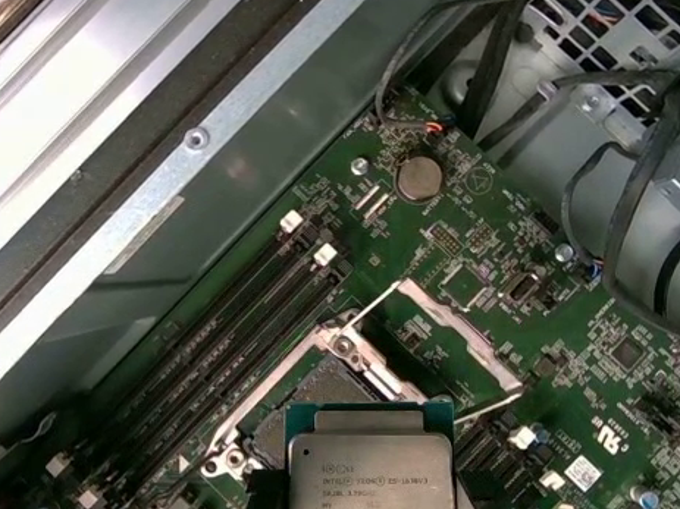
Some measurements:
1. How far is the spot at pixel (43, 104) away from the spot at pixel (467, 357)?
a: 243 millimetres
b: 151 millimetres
a
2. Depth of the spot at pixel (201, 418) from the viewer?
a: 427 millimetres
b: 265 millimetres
b
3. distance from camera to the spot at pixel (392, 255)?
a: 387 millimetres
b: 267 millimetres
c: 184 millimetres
b
